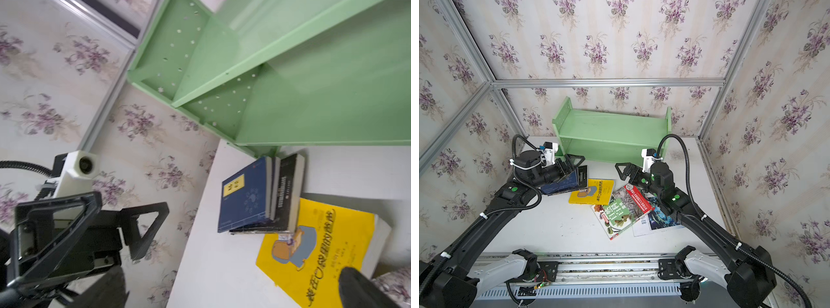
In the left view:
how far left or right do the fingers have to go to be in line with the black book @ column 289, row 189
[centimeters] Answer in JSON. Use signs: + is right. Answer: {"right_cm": 11.6}
